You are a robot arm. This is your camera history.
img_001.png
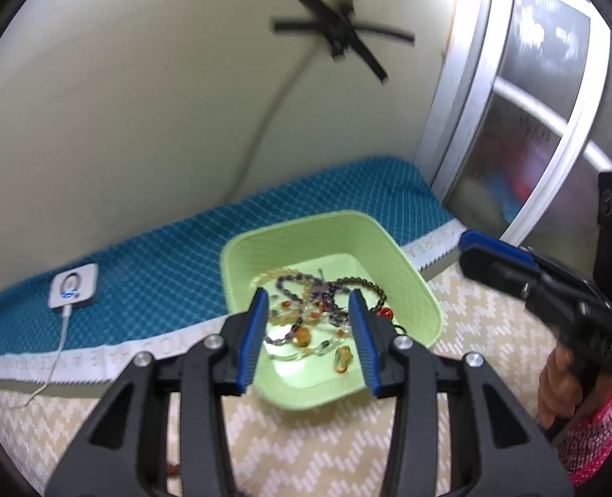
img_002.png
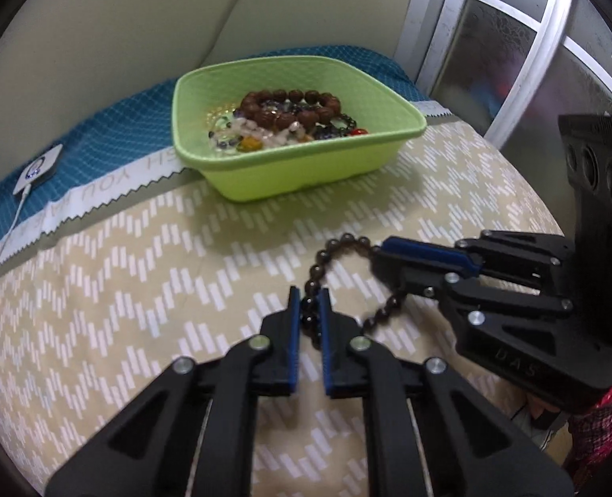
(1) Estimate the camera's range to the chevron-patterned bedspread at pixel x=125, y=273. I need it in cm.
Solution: 12.5 cm
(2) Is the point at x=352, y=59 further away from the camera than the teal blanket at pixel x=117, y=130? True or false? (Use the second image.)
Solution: true
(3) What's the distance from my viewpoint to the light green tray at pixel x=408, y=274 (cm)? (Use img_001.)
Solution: 23.4 cm
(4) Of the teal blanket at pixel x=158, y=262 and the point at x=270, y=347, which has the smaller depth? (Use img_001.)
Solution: the point at x=270, y=347
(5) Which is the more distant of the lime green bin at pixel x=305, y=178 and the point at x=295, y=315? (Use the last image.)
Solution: the lime green bin at pixel x=305, y=178
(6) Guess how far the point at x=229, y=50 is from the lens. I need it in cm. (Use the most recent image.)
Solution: 24.6 cm
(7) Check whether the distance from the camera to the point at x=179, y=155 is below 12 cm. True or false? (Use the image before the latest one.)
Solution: false
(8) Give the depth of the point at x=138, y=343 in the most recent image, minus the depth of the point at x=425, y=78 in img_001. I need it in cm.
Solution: -21.6 cm
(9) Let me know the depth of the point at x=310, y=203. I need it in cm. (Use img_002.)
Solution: 16.4 cm
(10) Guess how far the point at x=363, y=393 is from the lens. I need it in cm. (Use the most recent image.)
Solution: 6.9 cm
